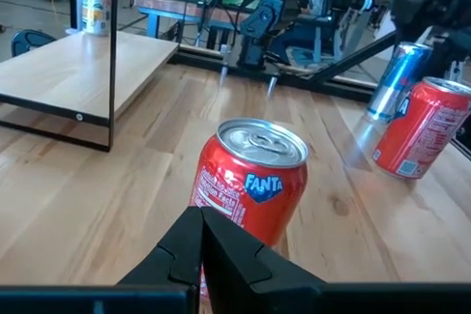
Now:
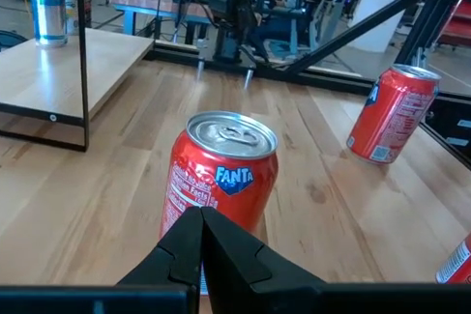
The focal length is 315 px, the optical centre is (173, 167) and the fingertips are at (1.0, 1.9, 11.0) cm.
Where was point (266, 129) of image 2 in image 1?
[296, 139]
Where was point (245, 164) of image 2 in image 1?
[275, 173]
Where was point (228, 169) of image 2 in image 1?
[258, 177]
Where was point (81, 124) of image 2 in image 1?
[106, 124]
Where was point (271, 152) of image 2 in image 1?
[301, 162]
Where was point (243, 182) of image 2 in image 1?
[272, 190]
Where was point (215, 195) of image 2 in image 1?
[243, 202]
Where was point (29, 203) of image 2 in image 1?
[53, 199]
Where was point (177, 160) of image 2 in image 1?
[206, 165]
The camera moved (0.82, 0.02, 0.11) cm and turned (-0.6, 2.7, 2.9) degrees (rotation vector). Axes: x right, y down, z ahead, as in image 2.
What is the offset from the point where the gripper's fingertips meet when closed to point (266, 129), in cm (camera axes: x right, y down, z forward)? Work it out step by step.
Match in image 1: (296, 139)
Lens distortion: small
Without the rotation = (296, 139) rotated by (0.6, -2.7, -2.9) degrees = (278, 130)
Parallax in x = 278 − 266 = 12 px
Pixels from centre = 278 − 173 = 105 px
Depth = (focal length × move right − pixels from centre × move ahead) / parallax = (315 × 0.82 − 105 × 0.11) / 12 = (258.3 − 11.55) / 12 = 246.75 / 12 = 20.6 cm
Right of the camera = (x − centre x) × depth / focal length = (266 − 173) × 20.6 / 315 = 6.1 cm
Down from the camera = (y − centre y) × depth / focal length = (129 − 167) × 20.6 / 315 = -2.5 cm
Offset = (right, down, depth) − fingertips = (6.1, -2.5, 20.6) − (1.0, 1.9, 11.0) = (5.1, -4.4, 9.6) cm
Between the fingers? no
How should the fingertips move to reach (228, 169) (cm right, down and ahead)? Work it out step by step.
Match in image 1: (258, 177)
Lens distortion: small
Without the rotation = (258, 177) rotated by (0.6, -2.7, -2.9) degrees = (243, 170)
Parallax in x = 243 − 228 = 15 px
Pixels from centre = 243 − 173 = 70 px
Depth = (focal length × move right − pixels from centre × move ahead) / parallax = (315 × 0.82 − 70 × 0.11) / 15 = (258.3 − 7.7) / 15 = 250.6 / 15 = 16.7 cm
Right of the camera = (x − centre x) × depth / focal length = (228 − 173) × 16.7 / 315 = 2.9 cm
Down from the camera = (y − centre y) × depth / focal length = (169 − 167) × 16.7 / 315 = 0.1 cm
Offset = (right, down, depth) − fingertips = (2.9, 0.1, 16.7) − (1.0, 1.9, 11.0) = (1.9, -1.8, 5.7) cm
Between the fingers? no
